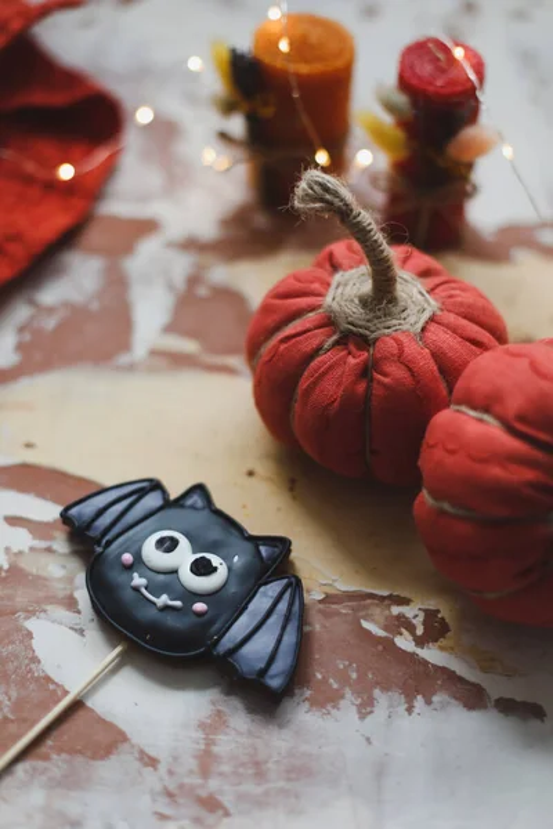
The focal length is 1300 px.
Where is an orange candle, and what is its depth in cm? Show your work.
Pixel: (315, 104)
Opposite edges: (285, 203), (311, 14)
Size in the image = √((311 - 285)² + (203 - 14)²) = 191 px
Physical size ≈ 9.8 cm
Distance from the camera = focal length × physical size / size in the image = 1300 × 9.8 / 191 = 66.7 cm
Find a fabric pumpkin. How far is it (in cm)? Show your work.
Pixel: (362, 344)
Opposite edges: (351, 195), (354, 474)
Size in the image = √((354 - 351)² + (474 - 195)²) = 279 px
Physical size ≈ 11.9 cm
Distance from the camera = focal length × physical size / size in the image = 1300 × 11.9 / 279 = 55.4 cm
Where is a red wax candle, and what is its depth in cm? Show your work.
Pixel: (429, 140)
Opposite edges: (426, 248), (440, 40)
Size in the image = √((440 - 426)² + (248 - 40)²) = 208 px
Physical size ≈ 10.3 cm
Distance from the camera = focal length × physical size / size in the image = 1300 × 10.3 / 208 = 64.4 cm
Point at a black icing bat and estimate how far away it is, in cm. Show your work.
Pixel: (191, 579)
Opposite edges: (75, 502), (296, 648)
Size in the image = √((296 - 75)² + (648 - 502)²) = 265 px
Physical size ≈ 11.1 cm
Distance from the camera = focal length × physical size / size in the image = 1300 × 11.1 / 265 = 54.5 cm
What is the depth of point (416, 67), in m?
0.62
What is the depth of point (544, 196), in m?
0.71
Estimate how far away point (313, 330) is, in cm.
56.1
